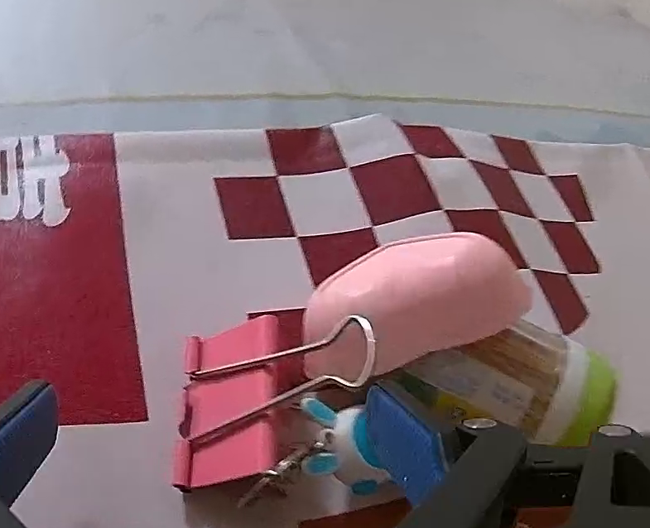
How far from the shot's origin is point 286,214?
0.250 metres

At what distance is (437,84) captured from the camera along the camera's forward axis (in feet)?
1.163

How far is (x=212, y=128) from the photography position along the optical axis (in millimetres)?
270

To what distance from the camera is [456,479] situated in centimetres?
9.0

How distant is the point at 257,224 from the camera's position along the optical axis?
24.2 cm

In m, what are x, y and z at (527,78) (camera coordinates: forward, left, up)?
(0.400, -0.143, 0.125)

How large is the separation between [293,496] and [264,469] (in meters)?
0.029

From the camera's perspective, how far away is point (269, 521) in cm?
17.3

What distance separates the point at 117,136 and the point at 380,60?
0.561ft

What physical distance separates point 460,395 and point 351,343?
37mm

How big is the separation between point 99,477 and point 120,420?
0.064 ft

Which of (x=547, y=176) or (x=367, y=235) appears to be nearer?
(x=367, y=235)

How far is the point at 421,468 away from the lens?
4.68 inches

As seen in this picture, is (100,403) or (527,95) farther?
(527,95)

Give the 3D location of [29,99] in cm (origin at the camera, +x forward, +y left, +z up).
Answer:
(24.9, 13.1, 7.4)

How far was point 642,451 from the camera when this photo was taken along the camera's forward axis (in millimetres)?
93

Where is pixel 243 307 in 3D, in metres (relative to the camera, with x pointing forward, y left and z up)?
(0.217, 0.029, -0.015)

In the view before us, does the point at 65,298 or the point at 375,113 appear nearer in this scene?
the point at 65,298

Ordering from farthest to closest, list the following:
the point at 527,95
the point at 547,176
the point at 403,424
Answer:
the point at 527,95, the point at 547,176, the point at 403,424

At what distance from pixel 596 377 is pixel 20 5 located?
0.328 m

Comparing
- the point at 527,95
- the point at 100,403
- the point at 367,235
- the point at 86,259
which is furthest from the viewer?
the point at 527,95

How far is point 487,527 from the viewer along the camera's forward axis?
0.082 m

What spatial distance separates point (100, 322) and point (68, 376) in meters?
0.023
